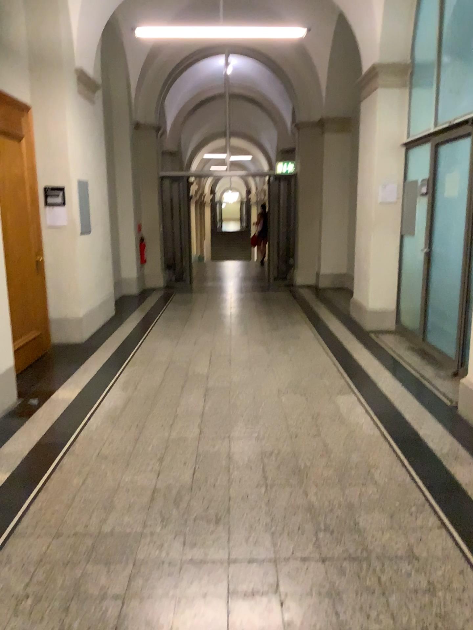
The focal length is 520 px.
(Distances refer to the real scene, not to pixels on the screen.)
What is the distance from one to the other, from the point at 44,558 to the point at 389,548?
149 cm

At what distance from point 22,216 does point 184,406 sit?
93.3 inches

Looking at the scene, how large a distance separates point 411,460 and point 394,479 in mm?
270

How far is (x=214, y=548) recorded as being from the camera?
2.31 m

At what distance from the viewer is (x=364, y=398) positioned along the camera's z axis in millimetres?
4102

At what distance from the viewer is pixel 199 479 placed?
2.89 m

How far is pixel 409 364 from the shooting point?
4988 mm

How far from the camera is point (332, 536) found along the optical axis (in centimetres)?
238

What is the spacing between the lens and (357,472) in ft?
9.76

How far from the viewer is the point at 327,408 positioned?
3922mm

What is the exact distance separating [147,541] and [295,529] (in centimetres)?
68

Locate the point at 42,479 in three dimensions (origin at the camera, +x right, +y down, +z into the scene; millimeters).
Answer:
(-1075, 955, 2912)

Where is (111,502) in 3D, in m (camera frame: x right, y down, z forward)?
(-0.64, 0.99, 2.69)

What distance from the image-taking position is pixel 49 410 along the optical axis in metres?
3.88

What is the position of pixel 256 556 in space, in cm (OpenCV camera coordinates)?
(9, 107, 225)

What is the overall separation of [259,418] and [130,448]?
0.94 m

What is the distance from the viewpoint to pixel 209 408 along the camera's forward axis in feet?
12.9
